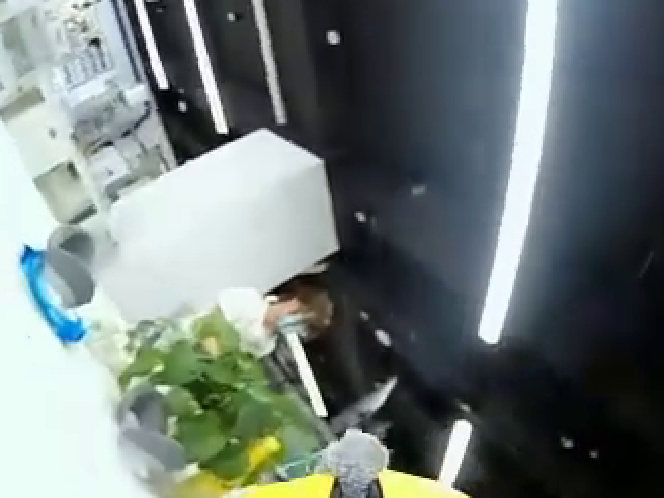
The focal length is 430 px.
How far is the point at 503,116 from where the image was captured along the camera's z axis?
7.246 ft

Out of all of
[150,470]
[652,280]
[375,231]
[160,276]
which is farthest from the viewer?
[375,231]

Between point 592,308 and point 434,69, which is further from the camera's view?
point 434,69

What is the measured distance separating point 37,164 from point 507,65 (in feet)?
9.097

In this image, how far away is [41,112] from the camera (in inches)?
80.94

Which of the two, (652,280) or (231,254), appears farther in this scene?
(231,254)

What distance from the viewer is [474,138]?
2473 millimetres

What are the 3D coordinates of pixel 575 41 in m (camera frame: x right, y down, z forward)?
(1.073, -0.969, 1.550)

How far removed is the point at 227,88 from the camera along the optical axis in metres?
4.930

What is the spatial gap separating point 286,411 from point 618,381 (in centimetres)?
237.7

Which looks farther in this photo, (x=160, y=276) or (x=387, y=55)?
(x=160, y=276)

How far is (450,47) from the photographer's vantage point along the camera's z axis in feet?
7.446

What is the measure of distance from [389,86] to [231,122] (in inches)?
117.20

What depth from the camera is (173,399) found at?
637 mm

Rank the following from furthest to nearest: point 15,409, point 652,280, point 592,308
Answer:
1. point 592,308
2. point 652,280
3. point 15,409

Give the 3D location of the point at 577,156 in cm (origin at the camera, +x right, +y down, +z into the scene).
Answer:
(120.2, -47.8, 184.0)

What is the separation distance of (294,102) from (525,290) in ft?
8.828

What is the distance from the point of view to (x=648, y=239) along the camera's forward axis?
1670 mm

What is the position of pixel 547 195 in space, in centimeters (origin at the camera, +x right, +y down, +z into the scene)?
(115.1, -30.5, 209.2)

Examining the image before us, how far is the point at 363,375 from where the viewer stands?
5.236m

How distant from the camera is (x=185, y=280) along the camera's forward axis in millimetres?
3416

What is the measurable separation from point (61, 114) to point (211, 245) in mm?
1654

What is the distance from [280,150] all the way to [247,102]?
105.5 cm
